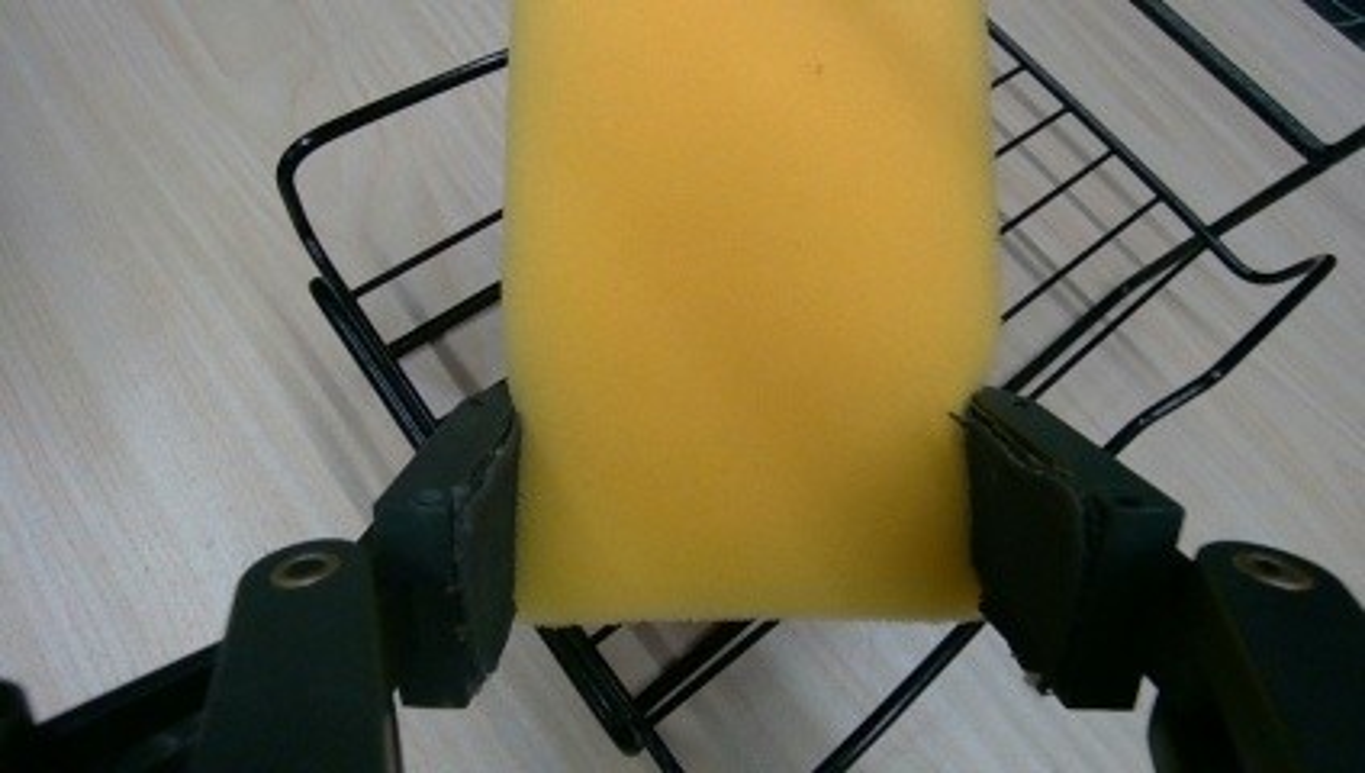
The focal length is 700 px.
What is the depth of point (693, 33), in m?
0.10
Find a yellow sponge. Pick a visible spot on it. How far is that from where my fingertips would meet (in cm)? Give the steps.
Where the fingertips would meet: at (736, 426), depth ≈ 11.2 cm
Yellow sponge: at (751, 285), depth ≈ 9.4 cm
Ahead = object depth − fingertip depth = 9.4 − 11.2 = -1.8 cm
Right of the fingertips ≈ 0.1 cm
Down from the fingertips ≈ -2.0 cm
Distance = √(ahead² + right² + down²) = √((-1.8)² + 0.1² + (-2.0)²) = 2.7 cm
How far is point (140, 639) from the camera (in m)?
0.15
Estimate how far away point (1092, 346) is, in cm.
19.3
